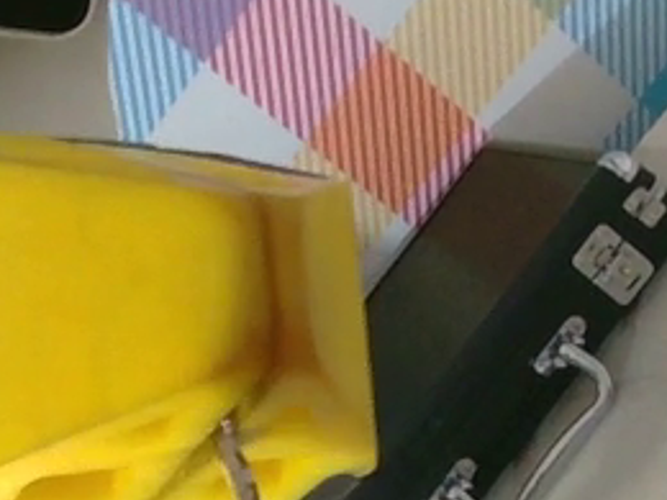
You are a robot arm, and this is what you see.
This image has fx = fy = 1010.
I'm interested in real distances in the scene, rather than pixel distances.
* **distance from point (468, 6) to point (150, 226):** 66 cm
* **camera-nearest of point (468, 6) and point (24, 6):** point (24, 6)
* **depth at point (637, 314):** 55 cm
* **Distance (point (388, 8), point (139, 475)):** 64 cm
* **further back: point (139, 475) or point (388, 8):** point (388, 8)
